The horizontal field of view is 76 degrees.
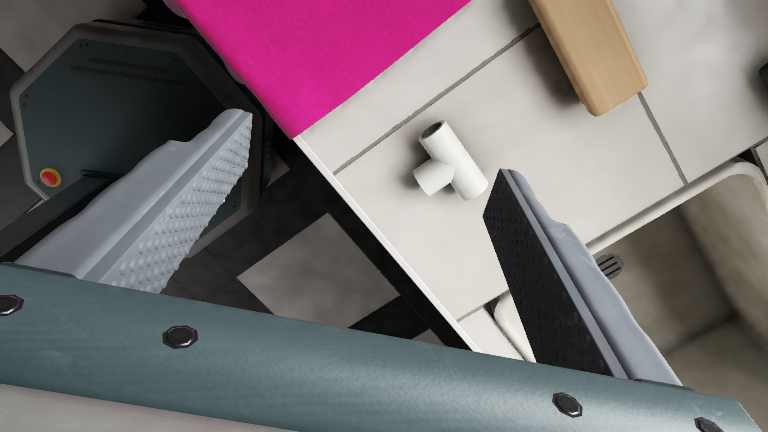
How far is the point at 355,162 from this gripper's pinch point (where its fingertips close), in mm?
312

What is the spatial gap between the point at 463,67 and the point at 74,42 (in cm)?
95.9

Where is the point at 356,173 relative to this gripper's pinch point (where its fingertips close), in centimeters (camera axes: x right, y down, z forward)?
(-2.4, -2.4, 31.4)

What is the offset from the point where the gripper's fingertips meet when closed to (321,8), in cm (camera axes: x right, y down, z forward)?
(-5.2, -16.9, 24.2)

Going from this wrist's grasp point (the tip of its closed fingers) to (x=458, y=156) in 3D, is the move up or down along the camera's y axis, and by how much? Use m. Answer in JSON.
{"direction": "up", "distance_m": 0.038}

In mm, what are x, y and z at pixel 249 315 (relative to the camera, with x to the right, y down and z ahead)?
(-21, 16, 77)

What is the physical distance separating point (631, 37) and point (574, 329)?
43.8cm

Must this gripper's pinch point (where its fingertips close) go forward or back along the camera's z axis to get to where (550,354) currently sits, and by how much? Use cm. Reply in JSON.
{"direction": "back", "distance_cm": 7.8}

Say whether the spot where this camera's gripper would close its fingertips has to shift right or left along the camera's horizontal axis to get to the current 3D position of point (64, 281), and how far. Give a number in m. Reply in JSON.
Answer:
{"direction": "left", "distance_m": 0.044}

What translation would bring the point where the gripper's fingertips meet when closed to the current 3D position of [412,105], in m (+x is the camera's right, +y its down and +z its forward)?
(0.033, -0.090, 0.284)

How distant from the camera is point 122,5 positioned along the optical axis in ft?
4.12

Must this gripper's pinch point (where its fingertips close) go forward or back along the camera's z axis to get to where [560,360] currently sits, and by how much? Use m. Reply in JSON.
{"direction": "back", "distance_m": 0.084}

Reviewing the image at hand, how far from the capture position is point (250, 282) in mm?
1610

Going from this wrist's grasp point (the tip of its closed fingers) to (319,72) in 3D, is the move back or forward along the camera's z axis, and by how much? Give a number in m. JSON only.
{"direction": "forward", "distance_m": 0.265}

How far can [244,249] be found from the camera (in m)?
1.56

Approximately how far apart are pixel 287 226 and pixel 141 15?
68.8 cm

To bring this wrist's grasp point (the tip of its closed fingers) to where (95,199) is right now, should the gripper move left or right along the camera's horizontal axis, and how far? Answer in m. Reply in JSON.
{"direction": "left", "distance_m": 0.063}

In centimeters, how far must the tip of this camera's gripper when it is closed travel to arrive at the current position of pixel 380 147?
30.6

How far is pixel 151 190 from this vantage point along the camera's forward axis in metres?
0.12

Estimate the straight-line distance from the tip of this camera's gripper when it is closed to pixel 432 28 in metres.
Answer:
0.30
